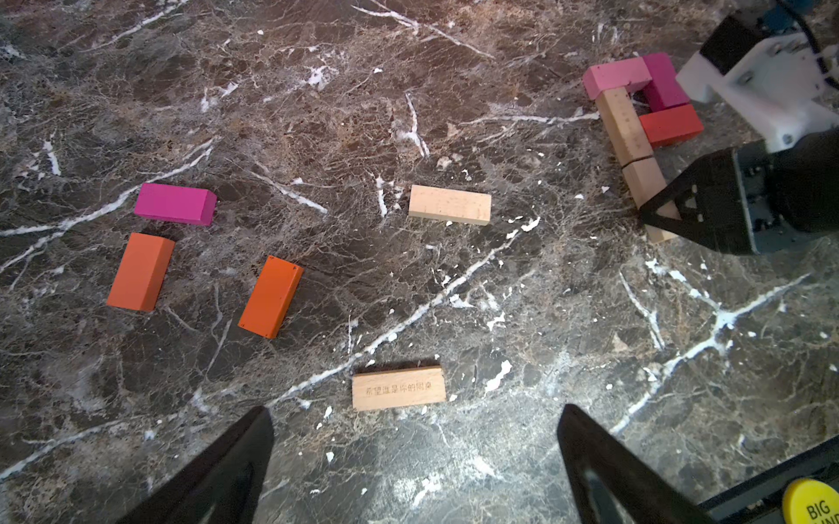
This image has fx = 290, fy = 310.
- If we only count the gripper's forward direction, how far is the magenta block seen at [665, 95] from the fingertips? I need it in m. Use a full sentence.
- The approach-axis offset between the TCP and the magenta block seen at [665, 95] is 0.277 metres.
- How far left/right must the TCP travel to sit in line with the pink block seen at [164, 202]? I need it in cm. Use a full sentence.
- Seen from the wrist camera, the pink block seen at [164, 202] is offset from the fingertips by 22.2 centimetres to the left.
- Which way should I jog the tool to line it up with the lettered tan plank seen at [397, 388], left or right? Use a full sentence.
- Compared with the jaws, the lettered tan plank seen at [397, 388] is off to the left.
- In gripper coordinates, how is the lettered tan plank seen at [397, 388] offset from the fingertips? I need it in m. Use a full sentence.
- The fingertips will meet the lettered tan plank seen at [397, 388] after a gripper-frame move of 0.011 metres to the left, 0.108 metres down and 0.103 metres forward.
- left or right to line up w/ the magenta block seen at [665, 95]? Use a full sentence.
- Measured against the claw, the magenta block seen at [665, 95] lies right.
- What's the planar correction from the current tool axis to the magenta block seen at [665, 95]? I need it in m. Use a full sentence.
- In the gripper frame, pointing the fingers straight at the magenta block seen at [665, 95] calls for a shift of 0.263 metres to the right and 0.089 metres up.
